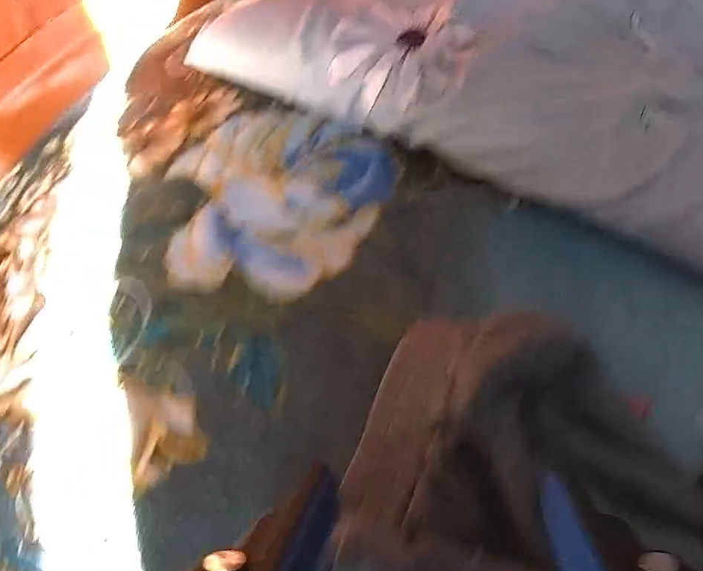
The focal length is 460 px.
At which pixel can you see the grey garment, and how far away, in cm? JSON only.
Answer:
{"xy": [474, 424], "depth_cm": 21.6}

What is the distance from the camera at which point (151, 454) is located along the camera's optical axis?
0.260 m

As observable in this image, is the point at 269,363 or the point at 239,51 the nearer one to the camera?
the point at 269,363

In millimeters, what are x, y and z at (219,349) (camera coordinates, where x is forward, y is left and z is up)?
(294, 88, -40)

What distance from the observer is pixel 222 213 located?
0.353 meters

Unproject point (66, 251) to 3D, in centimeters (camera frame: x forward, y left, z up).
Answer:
(34.7, 25.1, 3.7)

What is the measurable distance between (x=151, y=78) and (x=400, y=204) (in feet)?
1.152

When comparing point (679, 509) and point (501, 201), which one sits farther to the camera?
point (501, 201)

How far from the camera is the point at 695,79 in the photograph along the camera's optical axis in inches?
14.06

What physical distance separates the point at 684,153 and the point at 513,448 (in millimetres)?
292

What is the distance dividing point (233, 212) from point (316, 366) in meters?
0.146

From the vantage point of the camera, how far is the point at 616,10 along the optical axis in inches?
15.68

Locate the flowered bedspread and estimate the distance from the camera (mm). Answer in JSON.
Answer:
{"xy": [250, 245], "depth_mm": 334}

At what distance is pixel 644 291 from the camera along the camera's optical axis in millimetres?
297

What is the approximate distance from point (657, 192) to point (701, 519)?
0.224 meters

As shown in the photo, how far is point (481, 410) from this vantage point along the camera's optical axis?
21.7 cm

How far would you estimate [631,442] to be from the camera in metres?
0.217

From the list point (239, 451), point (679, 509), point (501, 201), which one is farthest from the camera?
point (501, 201)

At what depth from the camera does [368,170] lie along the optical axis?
1.192 feet

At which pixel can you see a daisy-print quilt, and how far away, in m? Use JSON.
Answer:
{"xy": [578, 73], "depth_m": 0.335}
